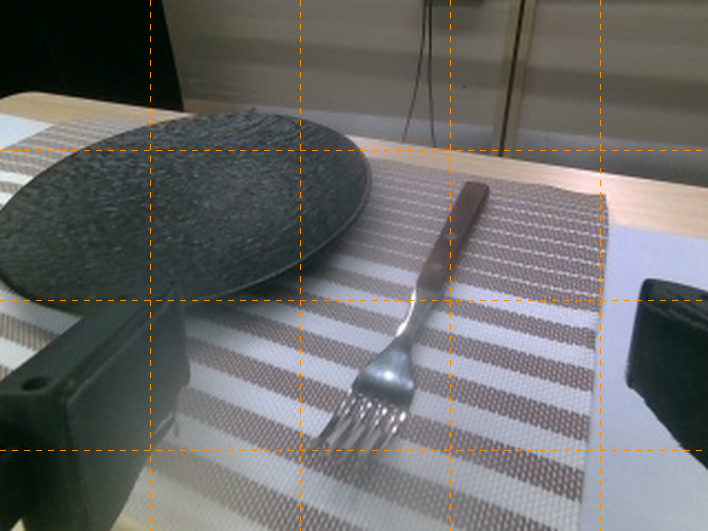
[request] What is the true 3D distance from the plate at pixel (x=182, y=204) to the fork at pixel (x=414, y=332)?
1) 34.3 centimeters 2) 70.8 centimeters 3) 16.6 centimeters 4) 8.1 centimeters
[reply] 3
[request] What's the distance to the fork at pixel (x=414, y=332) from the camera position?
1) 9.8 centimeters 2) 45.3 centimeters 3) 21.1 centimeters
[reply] 3
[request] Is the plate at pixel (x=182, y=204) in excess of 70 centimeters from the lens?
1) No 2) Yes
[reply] 1
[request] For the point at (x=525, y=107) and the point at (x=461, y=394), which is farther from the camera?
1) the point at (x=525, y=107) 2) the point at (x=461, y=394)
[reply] 1
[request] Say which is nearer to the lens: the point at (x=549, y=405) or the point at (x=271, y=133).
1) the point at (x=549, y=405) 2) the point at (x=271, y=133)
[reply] 1
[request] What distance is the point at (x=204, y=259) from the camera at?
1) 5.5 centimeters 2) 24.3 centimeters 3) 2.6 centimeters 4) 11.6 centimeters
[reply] 2
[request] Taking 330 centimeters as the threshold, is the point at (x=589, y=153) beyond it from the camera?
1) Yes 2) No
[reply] 2
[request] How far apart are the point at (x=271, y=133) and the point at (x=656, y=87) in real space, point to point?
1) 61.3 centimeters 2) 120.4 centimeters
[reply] 2
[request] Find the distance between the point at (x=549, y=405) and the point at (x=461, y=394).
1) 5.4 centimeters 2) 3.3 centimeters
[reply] 2
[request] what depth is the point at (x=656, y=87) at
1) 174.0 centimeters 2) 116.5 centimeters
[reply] 2
